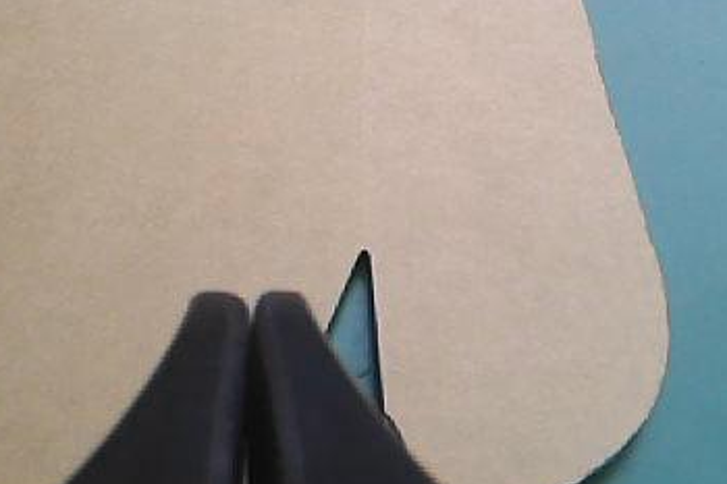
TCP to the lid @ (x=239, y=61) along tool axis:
12 inches
